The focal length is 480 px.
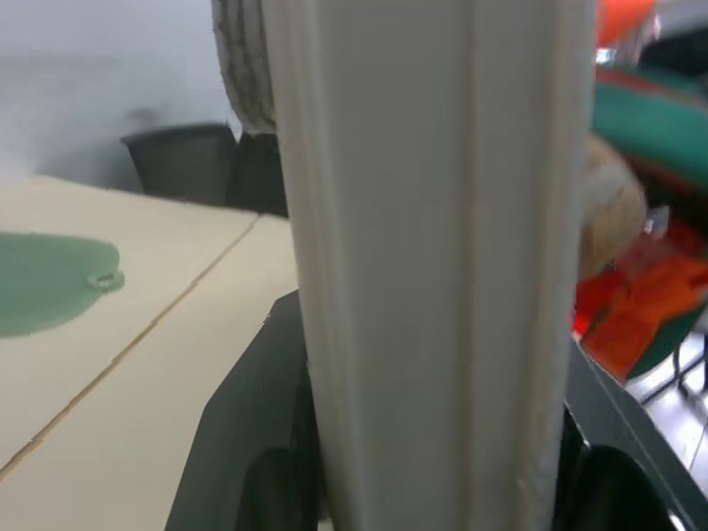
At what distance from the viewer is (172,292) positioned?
449 millimetres

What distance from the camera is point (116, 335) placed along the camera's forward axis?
0.377 meters

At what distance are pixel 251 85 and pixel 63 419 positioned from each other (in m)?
0.315

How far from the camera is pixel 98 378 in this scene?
1.091 feet

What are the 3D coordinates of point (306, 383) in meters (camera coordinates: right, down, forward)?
(-0.006, 0.016, 0.065)

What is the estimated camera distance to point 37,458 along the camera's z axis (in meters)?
0.269

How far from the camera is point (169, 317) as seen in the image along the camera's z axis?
41.3 cm

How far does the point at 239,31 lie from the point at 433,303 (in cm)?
4.0

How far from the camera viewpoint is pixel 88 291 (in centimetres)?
42.3

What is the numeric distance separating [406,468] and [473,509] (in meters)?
0.010

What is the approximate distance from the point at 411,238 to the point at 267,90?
26 millimetres

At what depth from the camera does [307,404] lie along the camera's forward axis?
0.062 metres

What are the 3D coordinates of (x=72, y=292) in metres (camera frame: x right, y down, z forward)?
(-0.250, 0.024, 0.418)

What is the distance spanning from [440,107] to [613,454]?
45 millimetres

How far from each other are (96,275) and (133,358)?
13.4 centimetres

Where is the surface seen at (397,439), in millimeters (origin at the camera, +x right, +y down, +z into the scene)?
(5, 21, 57)

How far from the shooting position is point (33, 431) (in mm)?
284

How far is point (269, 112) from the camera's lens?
0.199 feet
